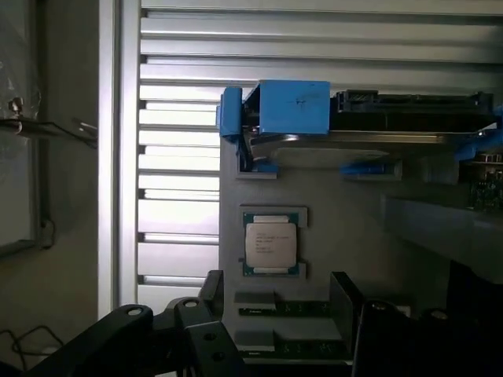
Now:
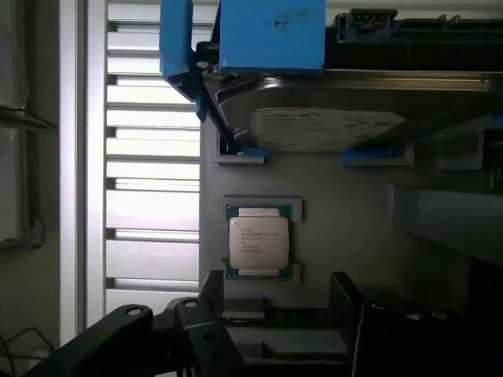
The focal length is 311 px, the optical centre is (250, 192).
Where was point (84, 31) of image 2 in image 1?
[119, 62]
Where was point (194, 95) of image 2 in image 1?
[234, 141]
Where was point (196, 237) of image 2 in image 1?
[217, 240]
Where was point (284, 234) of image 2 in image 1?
[292, 237]
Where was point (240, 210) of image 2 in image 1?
[255, 217]
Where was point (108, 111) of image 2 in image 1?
[140, 132]
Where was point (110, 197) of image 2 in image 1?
[141, 205]
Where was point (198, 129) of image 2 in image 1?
[218, 147]
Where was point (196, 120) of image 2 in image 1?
[216, 140]
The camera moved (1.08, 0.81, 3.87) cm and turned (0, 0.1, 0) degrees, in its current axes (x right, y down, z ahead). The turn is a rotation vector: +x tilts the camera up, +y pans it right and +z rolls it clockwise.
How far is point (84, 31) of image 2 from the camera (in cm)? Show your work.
In image 1: (119, 62)
Lens distortion: small
Corrected for the turn = (119, 62) rotated by (0, -0.1, 0) degrees = (118, 62)
Disparity in x = 118 - 84 = 34 px
Pixels from centre = 118 - 250 = -132 px
Depth = (focal length × move right - pixels from centre × move ahead) / disparity = (311 × 1.08 - (-132) × 3.87) / 34 = (335.88 - (-510.84)) / 34 = 846.72 / 34 = 24.9 cm
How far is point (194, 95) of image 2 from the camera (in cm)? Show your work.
In image 1: (234, 141)
Lens distortion: small
Corrected for the turn = (234, 141) rotated by (0, -0.1, 0) degrees = (233, 141)
Disparity in y = 141 - 95 = 46 px
Pixels from centre = 141 - 192 = -51 px
Depth = (focal length × move down - pixels from centre × move ahead) / disparity = (311 × 0.81 - (-51) × 3.87) / 46 = (251.91 - (-197.37)) / 46 = 449.28 / 46 = 9.8 cm
